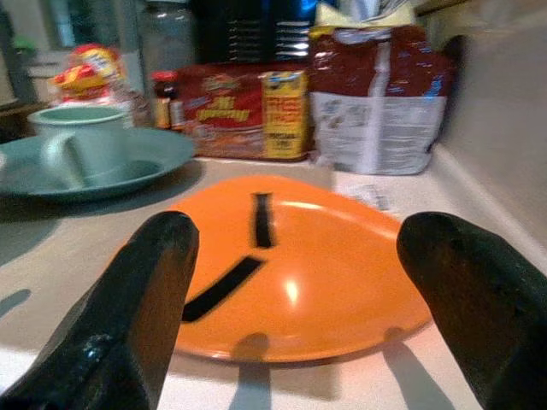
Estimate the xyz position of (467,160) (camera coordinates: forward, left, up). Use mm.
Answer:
(342, -193, 42)

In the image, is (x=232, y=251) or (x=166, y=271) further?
(x=232, y=251)

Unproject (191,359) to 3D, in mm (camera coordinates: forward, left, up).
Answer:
(178, 42, -81)

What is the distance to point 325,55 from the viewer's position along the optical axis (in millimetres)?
411

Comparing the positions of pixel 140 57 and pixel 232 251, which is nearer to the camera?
pixel 232 251

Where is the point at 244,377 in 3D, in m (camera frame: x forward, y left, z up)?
(0.169, 0.014, -0.086)

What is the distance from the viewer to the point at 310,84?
42.7 cm

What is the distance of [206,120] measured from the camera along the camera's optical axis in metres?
0.465

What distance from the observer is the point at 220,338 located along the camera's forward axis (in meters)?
0.182

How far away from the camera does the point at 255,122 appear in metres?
0.453

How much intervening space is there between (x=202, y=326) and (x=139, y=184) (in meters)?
0.189

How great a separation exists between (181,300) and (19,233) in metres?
0.276

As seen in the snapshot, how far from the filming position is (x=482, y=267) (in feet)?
0.230

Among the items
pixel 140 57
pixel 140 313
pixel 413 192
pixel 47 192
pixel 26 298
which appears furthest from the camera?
pixel 140 57

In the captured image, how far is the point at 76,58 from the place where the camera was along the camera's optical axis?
1.568 feet

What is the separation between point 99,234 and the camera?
0.292 meters

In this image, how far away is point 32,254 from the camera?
26.3 cm

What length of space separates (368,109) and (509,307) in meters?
0.369

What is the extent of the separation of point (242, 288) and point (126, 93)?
40.3 cm

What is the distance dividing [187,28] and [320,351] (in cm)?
53.7

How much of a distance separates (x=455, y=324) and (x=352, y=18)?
599 millimetres

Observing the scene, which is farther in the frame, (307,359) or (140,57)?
(140,57)

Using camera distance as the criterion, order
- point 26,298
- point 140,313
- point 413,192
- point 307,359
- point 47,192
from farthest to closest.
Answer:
point 413,192 > point 47,192 > point 26,298 > point 307,359 > point 140,313
